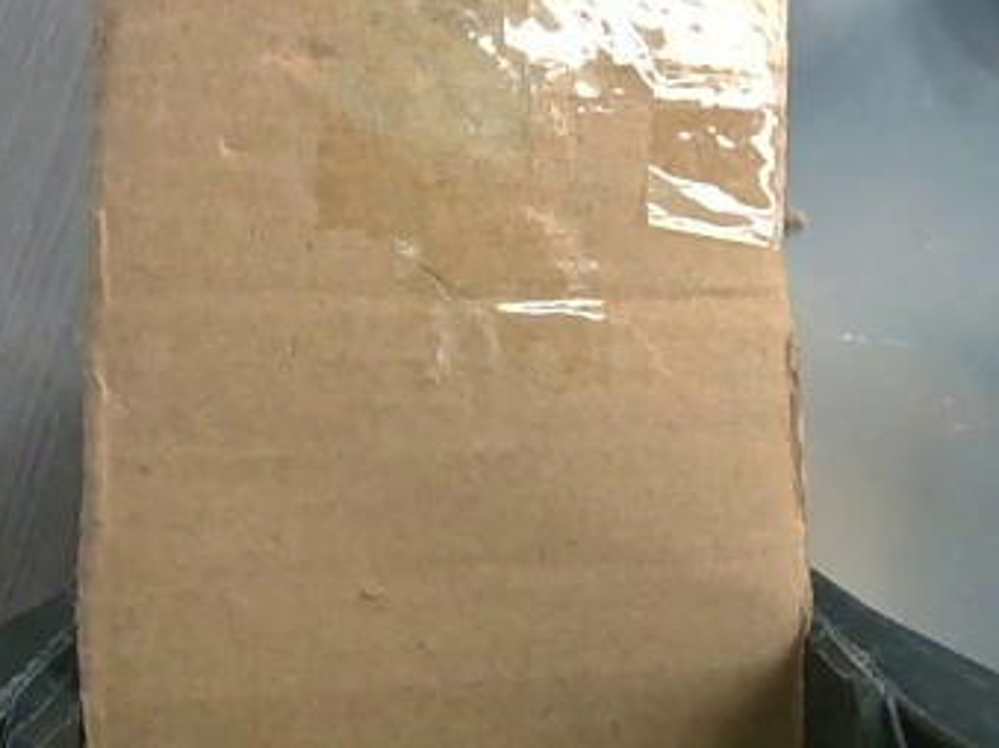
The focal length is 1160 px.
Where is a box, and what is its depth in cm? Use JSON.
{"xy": [446, 587], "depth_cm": 9.3}
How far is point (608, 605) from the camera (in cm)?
9.6
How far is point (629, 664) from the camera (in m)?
0.096
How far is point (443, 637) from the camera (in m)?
0.093
